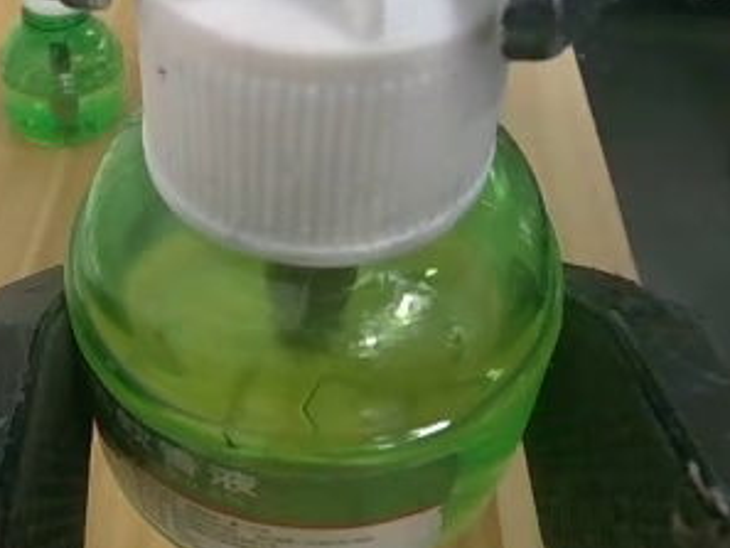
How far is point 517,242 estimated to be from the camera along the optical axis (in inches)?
2.97

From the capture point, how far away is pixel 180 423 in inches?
2.77

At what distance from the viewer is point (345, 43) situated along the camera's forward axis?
5.4 centimetres

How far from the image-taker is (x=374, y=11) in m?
0.054

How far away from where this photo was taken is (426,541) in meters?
0.082

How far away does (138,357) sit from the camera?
0.071 metres

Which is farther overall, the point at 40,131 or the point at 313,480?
the point at 40,131

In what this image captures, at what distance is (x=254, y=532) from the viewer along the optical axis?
7.6cm

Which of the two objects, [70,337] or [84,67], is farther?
[84,67]

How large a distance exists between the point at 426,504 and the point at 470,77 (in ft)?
0.113

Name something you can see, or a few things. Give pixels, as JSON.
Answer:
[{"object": "small clear bottle", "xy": [301, 360]}]

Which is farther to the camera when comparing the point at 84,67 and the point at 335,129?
the point at 84,67

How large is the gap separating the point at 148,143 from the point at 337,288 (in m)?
0.017

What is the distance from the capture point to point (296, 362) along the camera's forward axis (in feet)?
0.222

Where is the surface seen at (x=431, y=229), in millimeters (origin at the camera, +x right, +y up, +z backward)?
(4, 3, -67)

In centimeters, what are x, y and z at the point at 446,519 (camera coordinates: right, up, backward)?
(0.6, -2.0, -8.2)
